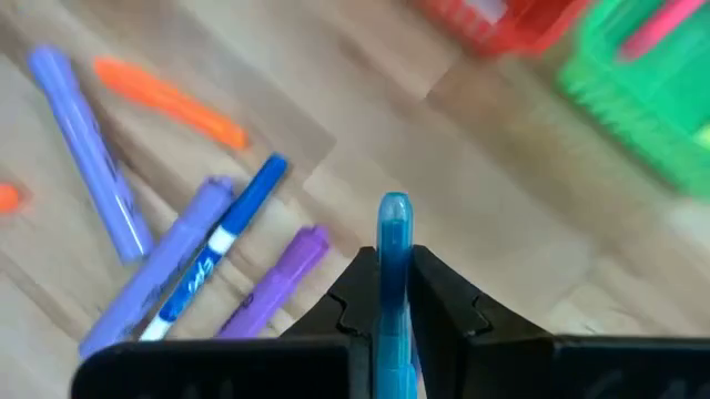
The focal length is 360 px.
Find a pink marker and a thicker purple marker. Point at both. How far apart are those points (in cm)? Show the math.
Pink marker: at (661, 29), depth ≈ 15.9 cm
Thicker purple marker: at (306, 249), depth ≈ 17.8 cm
Gap across the image ≈ 19.1 cm
Depth gap = 17.8 - 15.9 = 1.9 cm
Straight-line distance = sqrt(gap across the image^2 + depth gap^2) = sqrt(19.1^2 + 1.9^2) = 19.2 cm
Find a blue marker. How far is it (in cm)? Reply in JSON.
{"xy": [242, 210], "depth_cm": 18.1}
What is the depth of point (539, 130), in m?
0.176
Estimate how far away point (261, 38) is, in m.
0.187
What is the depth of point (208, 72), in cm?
19.0
